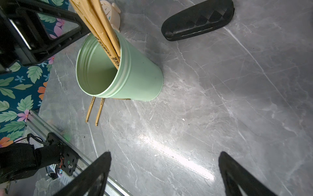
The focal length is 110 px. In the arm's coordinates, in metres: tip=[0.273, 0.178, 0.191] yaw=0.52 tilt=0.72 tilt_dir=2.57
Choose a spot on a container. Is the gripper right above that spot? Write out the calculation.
Container: pixel (135, 76)
Going straight down, the gripper lands at: (190, 130)
Gap right in the picture ≈ -0.072 m
Gap up in the picture ≈ 0.097 m
Picture right, in the arm's axes = (cos(yaw), sin(yaw)) = (cos(0.52), sin(0.52)) = (0.868, 0.497)
Picture up, in the arm's axes = (-sin(yaw), cos(yaw)) = (-0.497, 0.868)
Move = gap right * picture right + gap up * picture up = -0.072 * (0.868, 0.497) + 0.097 * (-0.497, 0.868) = (-0.111, 0.048) m
New position = tip + move = (0.273, 0.178) + (-0.111, 0.048) = (0.162, 0.226) m
Distance to move = sqrt((-0.111)^2 + 0.048^2) = 0.121 m
Lined up (within 0.02 m)? 0.121 >= 0.02, so no
